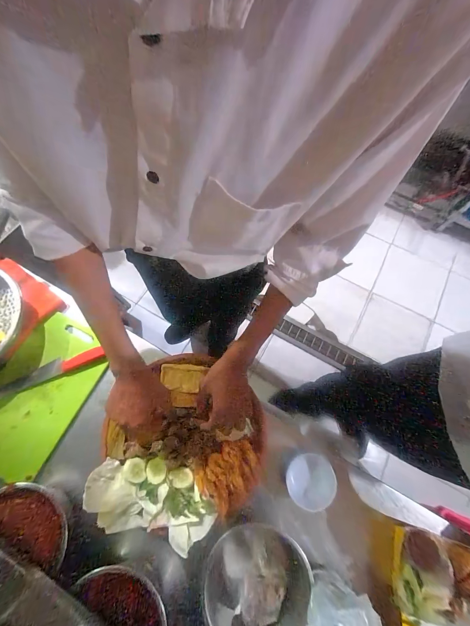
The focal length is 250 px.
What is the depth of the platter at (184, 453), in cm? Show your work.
Edge pixels: (202, 357), (146, 530)
Actual span ≈ 35.5 cm
Apparent span = √((202 − 146)² + (530 − 357)²) = 182 px
Distance from the camera = focal length × actual span ÷ apparent span = 250 × 35.5 ÷ 182 = 48.8 cm
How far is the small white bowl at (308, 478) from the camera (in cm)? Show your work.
Edge pixels: (310, 452), (310, 512)
Actual span ≈ 11.8 cm
Apparent span = 512 − 452 = 60 px
Distance from the camera = focal length × actual span ÷ apparent span = 250 × 11.8 ÷ 60 = 49.2 cm
